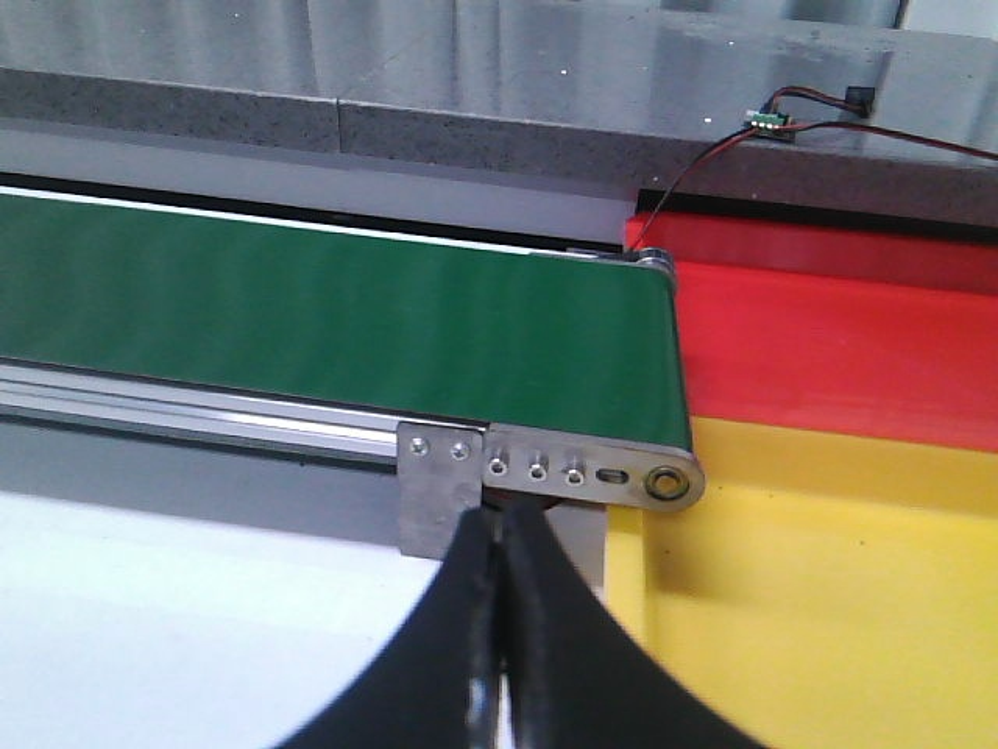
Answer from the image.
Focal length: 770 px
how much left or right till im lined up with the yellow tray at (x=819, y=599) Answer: Best guess: 12.6 centimeters to the right.
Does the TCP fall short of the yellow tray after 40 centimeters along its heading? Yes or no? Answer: No
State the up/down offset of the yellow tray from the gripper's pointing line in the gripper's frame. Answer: Target offset 13.0 centimeters down.
